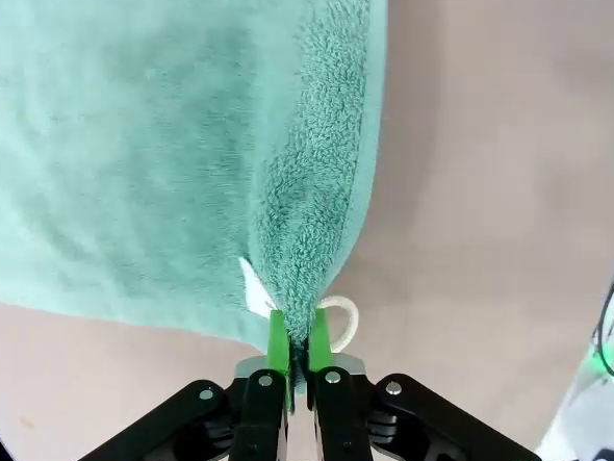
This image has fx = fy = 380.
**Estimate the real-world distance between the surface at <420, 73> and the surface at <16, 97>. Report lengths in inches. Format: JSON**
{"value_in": 9}

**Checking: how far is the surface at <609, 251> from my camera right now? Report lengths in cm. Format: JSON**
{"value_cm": 18}

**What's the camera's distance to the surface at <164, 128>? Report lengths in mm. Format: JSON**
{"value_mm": 174}

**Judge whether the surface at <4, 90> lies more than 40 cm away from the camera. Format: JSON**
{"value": false}

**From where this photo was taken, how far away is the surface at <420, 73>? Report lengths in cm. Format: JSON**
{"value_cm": 16}

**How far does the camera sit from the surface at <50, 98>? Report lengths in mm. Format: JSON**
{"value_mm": 171}

